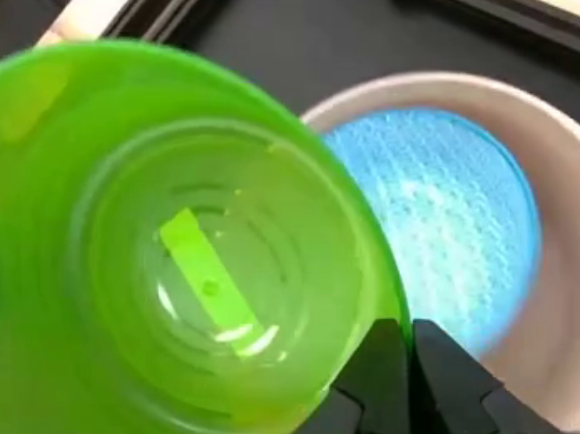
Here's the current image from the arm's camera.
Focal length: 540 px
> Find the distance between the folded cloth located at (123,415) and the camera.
Can't see any folded cloth
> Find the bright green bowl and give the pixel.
(132,267)
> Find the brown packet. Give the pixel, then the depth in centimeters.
Not found
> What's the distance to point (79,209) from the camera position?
14.9 centimeters
